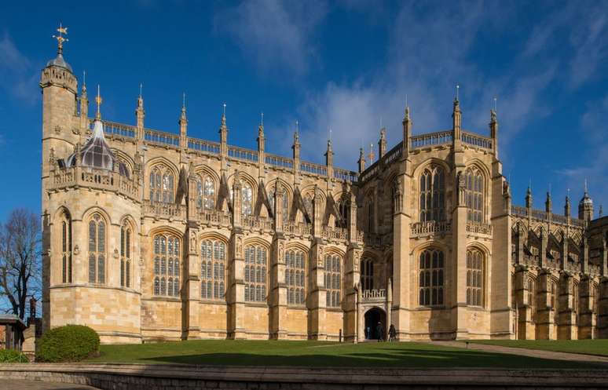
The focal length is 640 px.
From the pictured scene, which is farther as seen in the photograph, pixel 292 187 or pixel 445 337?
pixel 292 187

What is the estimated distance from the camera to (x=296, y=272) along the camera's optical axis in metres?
52.6

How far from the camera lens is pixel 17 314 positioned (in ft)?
186

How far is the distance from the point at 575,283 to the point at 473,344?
1153 inches

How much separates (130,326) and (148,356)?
10.1 metres

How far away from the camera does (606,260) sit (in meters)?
65.1

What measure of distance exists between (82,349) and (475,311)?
29.8 m

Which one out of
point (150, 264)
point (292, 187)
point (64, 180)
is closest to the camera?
point (64, 180)

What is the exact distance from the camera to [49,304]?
3953cm

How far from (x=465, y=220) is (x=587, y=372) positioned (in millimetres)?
30084

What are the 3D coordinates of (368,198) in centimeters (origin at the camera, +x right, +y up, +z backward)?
(589, -36, -5928)

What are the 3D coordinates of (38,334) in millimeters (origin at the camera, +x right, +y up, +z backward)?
(-18875, -9955, -45875)

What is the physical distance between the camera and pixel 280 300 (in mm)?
49719

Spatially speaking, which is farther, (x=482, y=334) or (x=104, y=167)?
(x=482, y=334)

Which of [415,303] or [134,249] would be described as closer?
[134,249]

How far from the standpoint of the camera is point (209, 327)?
1877 inches

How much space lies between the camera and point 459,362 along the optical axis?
915 inches

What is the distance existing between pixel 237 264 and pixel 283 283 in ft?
13.8

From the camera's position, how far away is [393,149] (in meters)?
55.2

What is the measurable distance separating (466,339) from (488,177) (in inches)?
540

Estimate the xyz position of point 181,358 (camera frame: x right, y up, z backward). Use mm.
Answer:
(-5290, -7076, -27906)

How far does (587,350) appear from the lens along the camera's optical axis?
31734 millimetres

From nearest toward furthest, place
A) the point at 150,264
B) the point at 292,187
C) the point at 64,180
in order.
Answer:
the point at 64,180 → the point at 150,264 → the point at 292,187
